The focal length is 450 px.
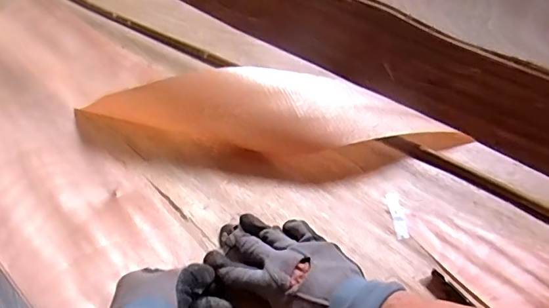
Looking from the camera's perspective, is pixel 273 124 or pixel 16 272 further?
pixel 273 124

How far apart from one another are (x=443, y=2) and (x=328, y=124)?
0.904 meters

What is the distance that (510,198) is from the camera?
547mm

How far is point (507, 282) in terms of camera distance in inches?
18.40

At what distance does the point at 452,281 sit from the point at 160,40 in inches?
21.77

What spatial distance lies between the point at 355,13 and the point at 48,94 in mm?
955

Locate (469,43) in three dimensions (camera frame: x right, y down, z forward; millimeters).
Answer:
(505, -286, 1174)

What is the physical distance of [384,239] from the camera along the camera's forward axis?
0.497m

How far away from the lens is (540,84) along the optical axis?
1119 mm

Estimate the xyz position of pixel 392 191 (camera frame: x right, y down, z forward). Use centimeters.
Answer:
(14.0, 4.5, 53.8)

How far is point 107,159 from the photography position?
0.555m

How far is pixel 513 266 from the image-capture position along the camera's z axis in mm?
479

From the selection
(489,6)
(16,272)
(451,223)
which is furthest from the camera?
(489,6)

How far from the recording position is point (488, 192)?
55.2 cm

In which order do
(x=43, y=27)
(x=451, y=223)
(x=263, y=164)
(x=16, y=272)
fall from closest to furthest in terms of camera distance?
1. (x=16, y=272)
2. (x=451, y=223)
3. (x=263, y=164)
4. (x=43, y=27)

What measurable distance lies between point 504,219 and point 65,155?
1.738 feet

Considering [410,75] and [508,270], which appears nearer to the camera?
[508,270]

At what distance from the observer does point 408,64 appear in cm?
133.2

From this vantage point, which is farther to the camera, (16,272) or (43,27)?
(43,27)

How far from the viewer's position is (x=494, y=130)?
1324 mm

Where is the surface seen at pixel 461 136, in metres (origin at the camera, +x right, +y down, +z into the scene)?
(0.258, -0.024, 0.627)

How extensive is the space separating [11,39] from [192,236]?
1.516 feet

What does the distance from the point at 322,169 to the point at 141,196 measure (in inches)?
8.65
